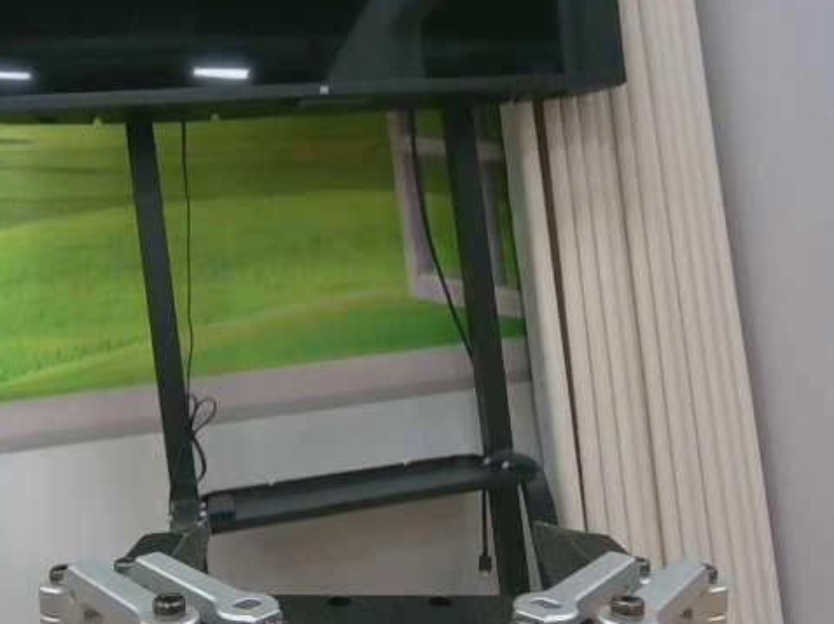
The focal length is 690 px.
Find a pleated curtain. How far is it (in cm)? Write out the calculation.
Position in the image: (646, 339)
Edge pixels: (541, 373), (744, 344)
Span in the image = √((744 - 541)² + (373 - 344)²) = 205 px
True span ≈ 36.3 cm
Distance = focal length · true span / span in the image = 690 · 36.3 / 205 = 122.2 cm
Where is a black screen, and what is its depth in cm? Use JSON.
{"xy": [263, 25], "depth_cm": 93.9}
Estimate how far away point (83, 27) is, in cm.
88.9
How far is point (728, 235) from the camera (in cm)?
119.9
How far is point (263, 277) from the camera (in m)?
1.188
